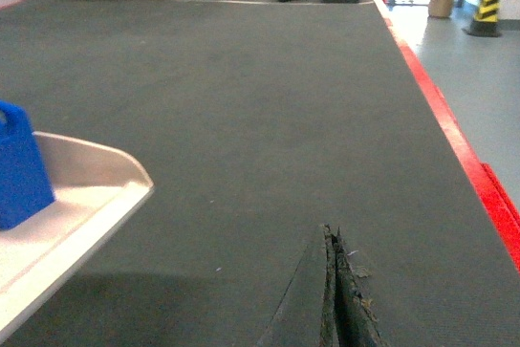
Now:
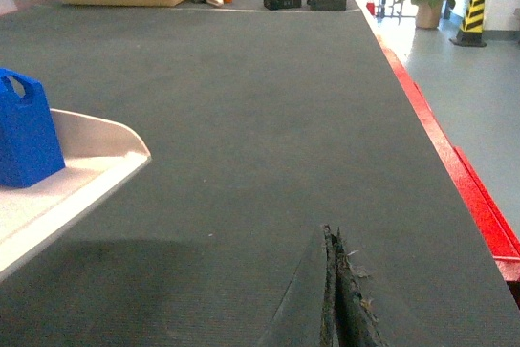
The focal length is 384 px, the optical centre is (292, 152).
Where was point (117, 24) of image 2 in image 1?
[121, 17]
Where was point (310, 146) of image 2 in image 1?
[325, 161]
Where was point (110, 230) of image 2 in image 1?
[109, 262]
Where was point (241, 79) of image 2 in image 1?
[251, 81]
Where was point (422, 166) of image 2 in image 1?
[447, 186]
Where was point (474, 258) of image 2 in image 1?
[511, 302]
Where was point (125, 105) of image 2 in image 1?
[129, 111]
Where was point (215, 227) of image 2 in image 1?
[224, 260]
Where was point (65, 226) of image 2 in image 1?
[52, 286]
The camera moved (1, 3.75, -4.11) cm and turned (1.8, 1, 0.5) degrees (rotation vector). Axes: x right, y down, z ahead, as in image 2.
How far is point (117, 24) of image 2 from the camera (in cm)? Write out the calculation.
Match in image 1: (121, 17)
Lens distortion: small
Corrected for the turn = (121, 17) rotated by (-1.8, -1, -0.5) degrees = (114, 31)
Shift in y = 31 - 24 = 7 px, too small to triangulate
Estimated depth: about 124.8 cm
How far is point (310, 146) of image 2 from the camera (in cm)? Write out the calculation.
Match in image 1: (325, 161)
Lens distortion: small
Corrected for the turn = (325, 161) rotated by (-1.8, -1, -0.5) degrees = (318, 173)
Shift in y = 173 - 146 = 27 px
Pixels from centre = 173 - 152 = 21 px
Depth = (focal length * move down - pixels from centre * move ahead) / shift = (384 * 3.75 - 21 * (-4.11)) / 27 = (1440 - (-86.31)) / 27 = 1526.31 / 27 = 56.5 cm
